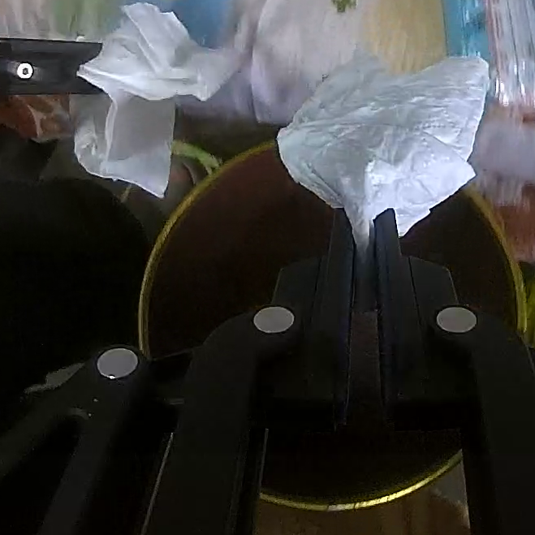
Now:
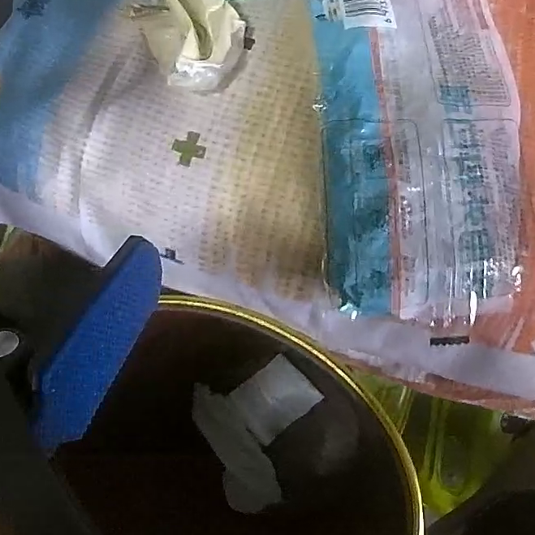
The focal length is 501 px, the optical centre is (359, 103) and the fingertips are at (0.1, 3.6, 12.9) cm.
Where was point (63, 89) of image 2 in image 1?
out of view
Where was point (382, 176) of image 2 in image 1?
[481, 0]
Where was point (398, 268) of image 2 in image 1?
[496, 58]
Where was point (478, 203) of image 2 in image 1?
out of view
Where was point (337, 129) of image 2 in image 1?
out of view
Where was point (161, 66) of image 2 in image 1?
out of view
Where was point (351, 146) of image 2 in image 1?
out of view
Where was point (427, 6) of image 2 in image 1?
out of view
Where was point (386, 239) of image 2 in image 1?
[487, 40]
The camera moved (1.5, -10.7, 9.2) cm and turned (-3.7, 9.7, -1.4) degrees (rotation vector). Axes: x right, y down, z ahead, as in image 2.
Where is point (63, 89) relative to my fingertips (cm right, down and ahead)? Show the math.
Match in image 1: out of view, so can't triangulate
Estimated depth ≈ 23.5 cm
Right of the camera ≈ -15.9 cm
Down from the camera ≈ -0.7 cm
From the fingertips = (right, down, depth) - fingertips = (-15.9, -0.7, 23.5) - (0.1, 3.6, 12.9) = (-16.0, -4.3, 10.6) cm
If I closed now, would that point be between the fingertips? no
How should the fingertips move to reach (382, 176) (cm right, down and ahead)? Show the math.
Match in image 1: (481, 0)
Lens distortion: small
With the camera's turn undone = (481, 0) rotated by (3.7, -9.7, 1.4) degrees = (398, -29)
Parallax in y = -29 - 176 = -205 px
Pixels from centre = -29 - 103 = -132 px
Depth = (focal length * move down - pixels from centre * move ahead) / parallax = (501 * (-10.7) - (-132) * 9.2) / (-205) = (-5360.7 - (-1214.4)) / (-205) = -4146.3 / (-205) = 20.2 cm
Right of the camera = (x - centre x) * depth / focal length = (382 - 359) * 20.2 / 501 = 0.9 cm
Down from the camera = (y - centre y) * depth / focal length = (176 - 103) * 20.2 / 501 = 2.9 cm
From the fingertips = (right, down, depth) - fingertips = (0.9, 2.9, 20.2) - (0.1, 3.6, 12.9) = (0.8, -0.7, 7.3) cm
If I closed now, would that point be between the fingertips? no
